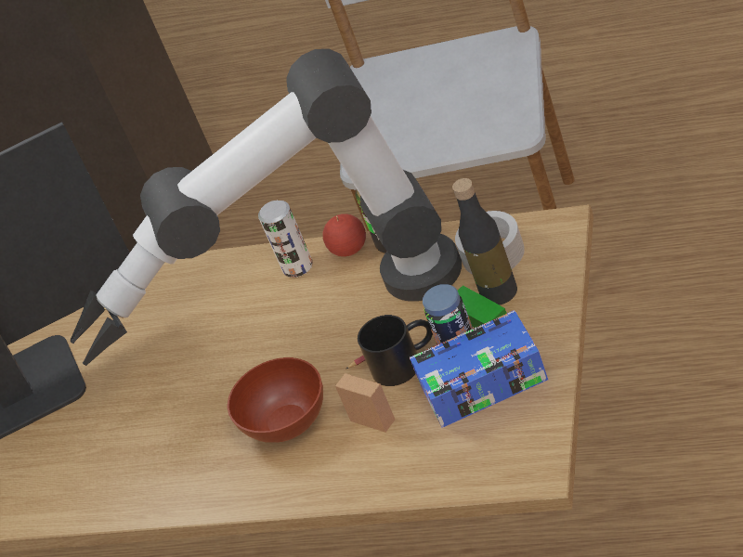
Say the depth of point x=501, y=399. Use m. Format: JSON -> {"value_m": 2.90}
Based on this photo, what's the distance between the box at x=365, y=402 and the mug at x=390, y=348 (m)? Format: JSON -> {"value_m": 0.10}
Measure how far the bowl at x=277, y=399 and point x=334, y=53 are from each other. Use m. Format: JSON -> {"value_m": 0.55}
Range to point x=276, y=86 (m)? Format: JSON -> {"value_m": 5.19}
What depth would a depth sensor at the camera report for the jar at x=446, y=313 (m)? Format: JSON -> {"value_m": 2.90}
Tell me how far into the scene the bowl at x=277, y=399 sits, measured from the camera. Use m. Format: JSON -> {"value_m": 3.03}
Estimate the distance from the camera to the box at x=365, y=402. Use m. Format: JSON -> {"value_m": 2.89}
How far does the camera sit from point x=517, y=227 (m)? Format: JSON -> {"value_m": 3.09}
